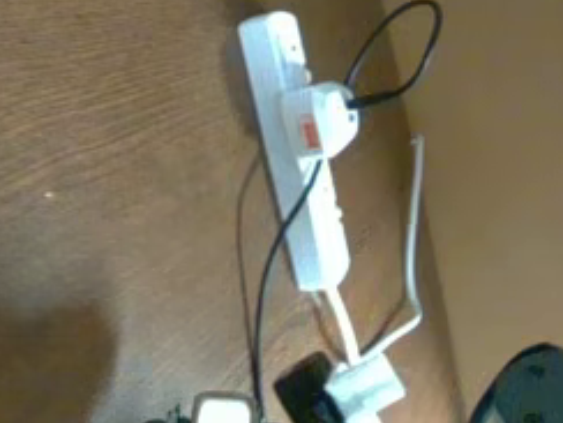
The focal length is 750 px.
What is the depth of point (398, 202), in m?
0.82
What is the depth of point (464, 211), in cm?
90.7
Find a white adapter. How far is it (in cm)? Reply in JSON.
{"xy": [305, 116], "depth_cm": 51.1}
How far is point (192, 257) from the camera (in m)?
0.44
